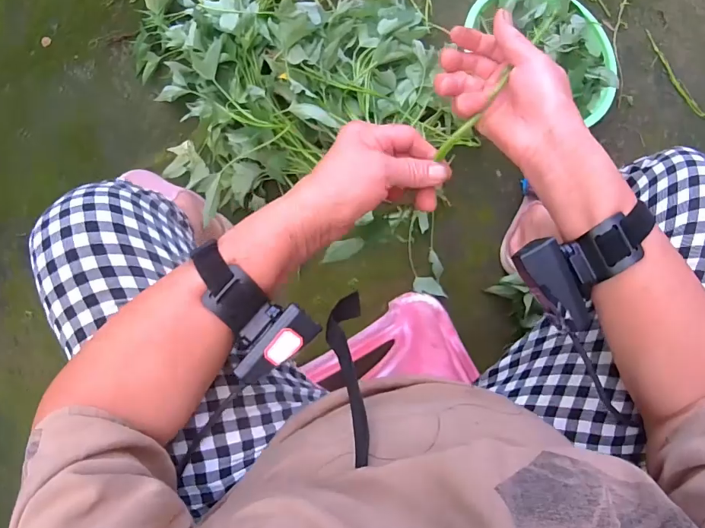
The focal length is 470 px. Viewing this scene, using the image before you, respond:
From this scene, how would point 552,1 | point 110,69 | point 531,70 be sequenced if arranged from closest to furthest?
point 531,70 < point 552,1 < point 110,69

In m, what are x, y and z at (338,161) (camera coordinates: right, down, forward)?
(-0.010, -0.075, 0.340)

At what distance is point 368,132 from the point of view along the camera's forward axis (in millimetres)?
349

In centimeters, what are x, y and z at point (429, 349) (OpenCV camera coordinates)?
(9.7, 10.6, 57.6)

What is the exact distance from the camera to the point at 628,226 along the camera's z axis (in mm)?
278

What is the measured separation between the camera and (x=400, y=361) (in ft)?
1.869

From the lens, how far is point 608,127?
78.9cm

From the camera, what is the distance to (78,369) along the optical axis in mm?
279

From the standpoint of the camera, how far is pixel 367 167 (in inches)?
13.26

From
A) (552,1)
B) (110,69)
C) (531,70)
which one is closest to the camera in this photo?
(531,70)

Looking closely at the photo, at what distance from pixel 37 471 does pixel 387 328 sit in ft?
1.752

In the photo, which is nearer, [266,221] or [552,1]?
[266,221]

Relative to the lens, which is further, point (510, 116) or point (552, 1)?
point (552, 1)

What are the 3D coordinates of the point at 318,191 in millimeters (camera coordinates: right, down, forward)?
(-24, -53, 335)

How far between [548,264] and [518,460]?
0.132 meters

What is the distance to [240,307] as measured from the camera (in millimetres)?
315

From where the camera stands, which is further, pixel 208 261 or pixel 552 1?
pixel 552 1

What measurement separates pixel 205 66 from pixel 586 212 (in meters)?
0.598

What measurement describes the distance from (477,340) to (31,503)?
80.9 cm

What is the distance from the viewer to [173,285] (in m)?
0.305

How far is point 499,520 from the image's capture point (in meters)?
0.192

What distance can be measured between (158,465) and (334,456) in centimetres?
12.2

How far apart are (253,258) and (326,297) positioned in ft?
1.697
